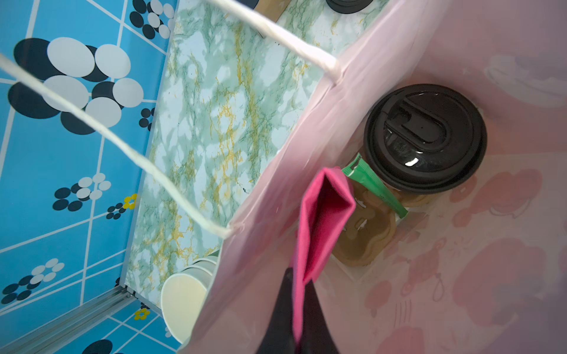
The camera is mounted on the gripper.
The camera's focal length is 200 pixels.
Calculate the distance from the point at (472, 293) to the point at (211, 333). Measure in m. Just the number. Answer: 0.160
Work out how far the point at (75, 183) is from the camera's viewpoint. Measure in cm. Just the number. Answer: 37.8
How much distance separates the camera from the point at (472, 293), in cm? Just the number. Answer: 12.8
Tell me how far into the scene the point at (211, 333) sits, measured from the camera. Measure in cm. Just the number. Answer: 10.4
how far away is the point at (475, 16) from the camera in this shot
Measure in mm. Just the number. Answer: 96
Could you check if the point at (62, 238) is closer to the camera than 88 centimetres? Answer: yes
